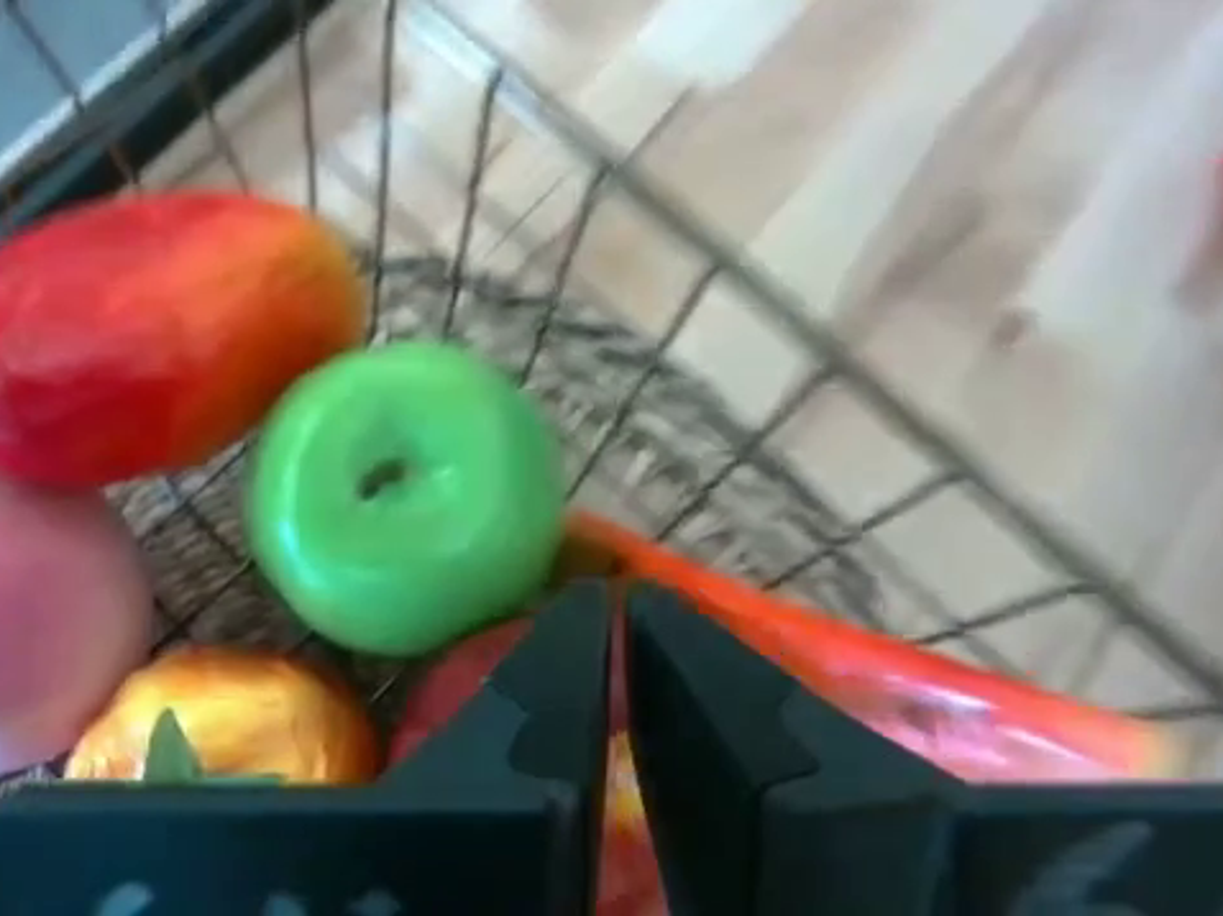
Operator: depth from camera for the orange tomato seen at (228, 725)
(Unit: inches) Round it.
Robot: 7
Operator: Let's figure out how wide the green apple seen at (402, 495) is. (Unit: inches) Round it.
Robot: 3
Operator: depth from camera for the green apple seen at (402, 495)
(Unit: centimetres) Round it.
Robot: 18
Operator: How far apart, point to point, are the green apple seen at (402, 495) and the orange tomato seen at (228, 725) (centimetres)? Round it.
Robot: 6
